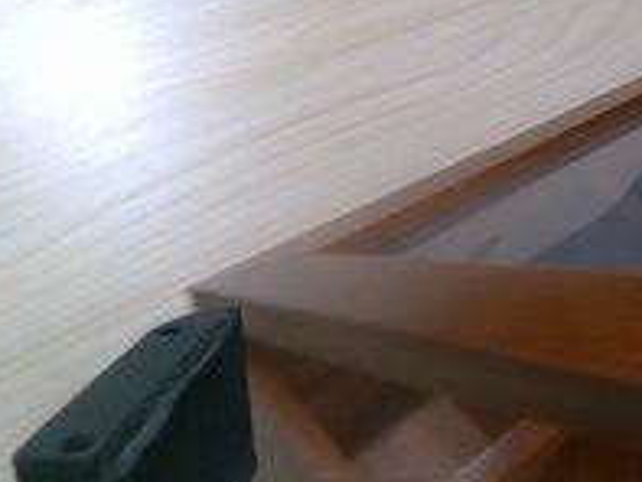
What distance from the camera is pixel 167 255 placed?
0.253 m

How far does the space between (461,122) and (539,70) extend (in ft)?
0.231

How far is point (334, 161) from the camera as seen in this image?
0.294m

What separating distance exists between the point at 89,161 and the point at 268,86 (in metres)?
0.084

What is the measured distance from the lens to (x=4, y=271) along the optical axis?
0.800 feet

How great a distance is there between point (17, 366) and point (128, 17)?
0.189m

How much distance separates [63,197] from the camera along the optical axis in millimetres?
268

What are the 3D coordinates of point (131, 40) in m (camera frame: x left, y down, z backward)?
(0.080, -0.087, -0.339)

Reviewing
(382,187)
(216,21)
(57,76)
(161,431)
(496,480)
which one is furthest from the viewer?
(216,21)

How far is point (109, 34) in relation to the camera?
340mm

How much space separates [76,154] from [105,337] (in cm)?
8.6

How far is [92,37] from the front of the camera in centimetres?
33.7

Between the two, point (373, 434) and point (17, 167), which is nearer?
point (373, 434)

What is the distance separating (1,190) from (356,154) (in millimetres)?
128

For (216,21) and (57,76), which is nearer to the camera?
(57,76)

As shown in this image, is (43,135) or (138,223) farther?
(43,135)

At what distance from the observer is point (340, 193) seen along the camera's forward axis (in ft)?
0.920

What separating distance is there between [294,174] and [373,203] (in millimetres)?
33

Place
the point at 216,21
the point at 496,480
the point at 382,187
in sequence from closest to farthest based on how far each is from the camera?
the point at 496,480, the point at 382,187, the point at 216,21

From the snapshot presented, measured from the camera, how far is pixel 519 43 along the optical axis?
0.371 m

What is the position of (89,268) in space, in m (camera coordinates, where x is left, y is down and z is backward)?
(0.074, 0.010, -0.247)

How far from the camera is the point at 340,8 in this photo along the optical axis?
37.6 centimetres

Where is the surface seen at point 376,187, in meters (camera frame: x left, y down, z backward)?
(-0.023, -0.021, -0.285)
